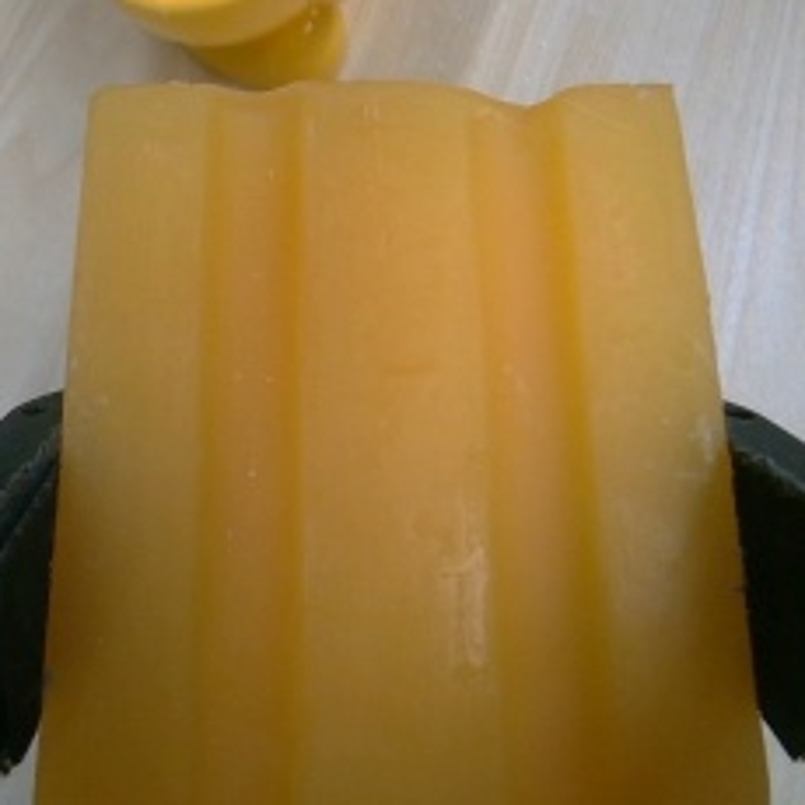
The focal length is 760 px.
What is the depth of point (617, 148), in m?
0.081
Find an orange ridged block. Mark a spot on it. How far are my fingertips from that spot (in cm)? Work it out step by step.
Where the fingertips would meet: pixel (373, 435), depth ≈ 11.4 cm
Orange ridged block: pixel (397, 603), depth ≈ 7.2 cm
Forward = object depth − fingertip depth = 7.2 − 11.4 = -4.2 cm
Right of the fingertips ≈ -0.1 cm
Down from the fingertips ≈ 1.3 cm
Total distance = √(forward² + right² + down²) = √((-4.2)² + (-0.1)² + 1.3²) = 4.4 cm
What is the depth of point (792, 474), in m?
0.072
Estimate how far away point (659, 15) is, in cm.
18.8
